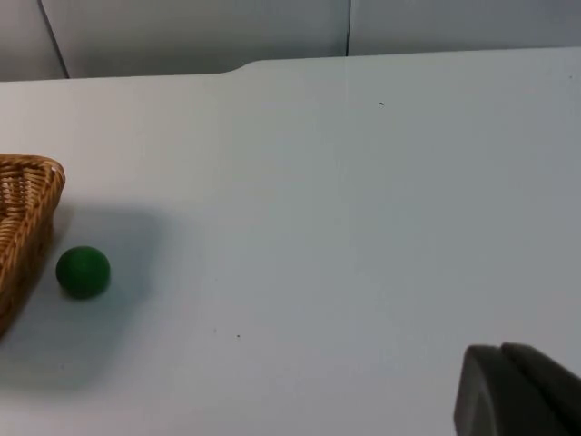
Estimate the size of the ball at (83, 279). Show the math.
Actual span ≈ 4.8 cm
Endpoints: (79, 246), (87, 300)
Span in the image = √((87 - 79)² + (300 - 246)²) = 55 px
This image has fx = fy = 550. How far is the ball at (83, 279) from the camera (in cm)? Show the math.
Distance from the camera = focal length · actual span / span in the image = 550 · 4.8 / 55 = 48.0 cm
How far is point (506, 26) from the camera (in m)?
0.785
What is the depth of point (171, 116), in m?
0.685
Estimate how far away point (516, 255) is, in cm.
51.1
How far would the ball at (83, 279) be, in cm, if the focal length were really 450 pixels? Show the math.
Distance from the camera = focal length · actual span / span in the image = 450 · 4.8 / 55 = 39.3 cm
